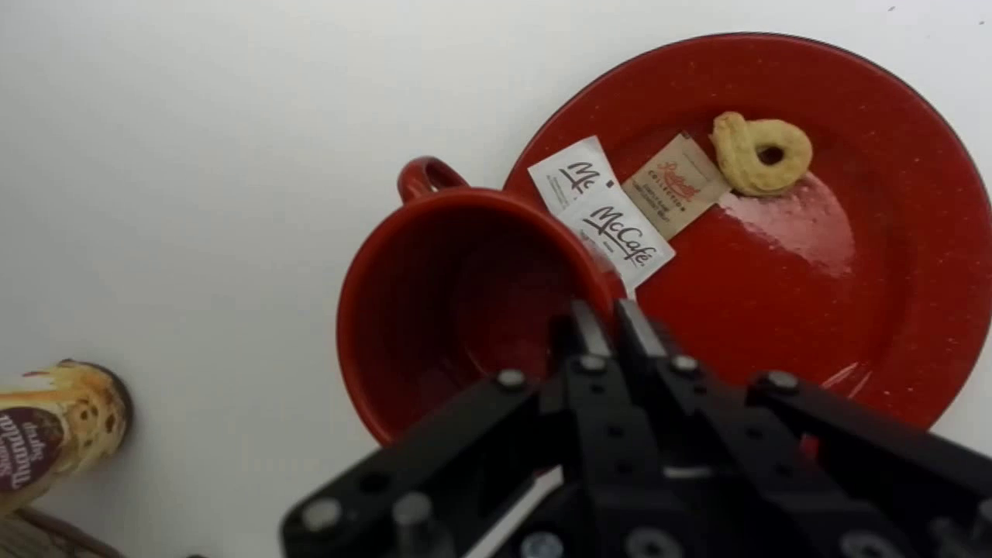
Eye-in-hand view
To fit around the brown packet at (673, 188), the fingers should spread 1.8 in.
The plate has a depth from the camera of 12.5 in.
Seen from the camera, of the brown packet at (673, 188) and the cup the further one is the brown packet.
